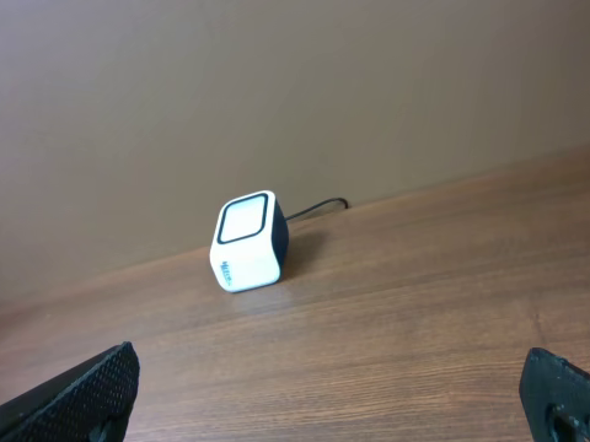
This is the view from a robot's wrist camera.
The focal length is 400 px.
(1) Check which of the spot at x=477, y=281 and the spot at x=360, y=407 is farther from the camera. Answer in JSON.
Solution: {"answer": "spot at x=477, y=281"}
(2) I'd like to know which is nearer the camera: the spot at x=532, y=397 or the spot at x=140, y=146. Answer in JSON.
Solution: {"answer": "spot at x=532, y=397"}
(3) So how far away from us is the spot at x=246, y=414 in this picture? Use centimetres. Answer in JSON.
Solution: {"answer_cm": 34.5}
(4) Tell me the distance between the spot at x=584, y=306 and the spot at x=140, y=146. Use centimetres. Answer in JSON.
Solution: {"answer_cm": 63.0}
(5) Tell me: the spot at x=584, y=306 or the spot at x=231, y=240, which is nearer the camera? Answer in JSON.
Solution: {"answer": "spot at x=584, y=306"}
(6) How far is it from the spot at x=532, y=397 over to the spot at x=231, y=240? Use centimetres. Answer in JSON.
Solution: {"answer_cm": 46.8}
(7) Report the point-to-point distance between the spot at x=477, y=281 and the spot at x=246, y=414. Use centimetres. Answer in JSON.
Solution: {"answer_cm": 24.4}
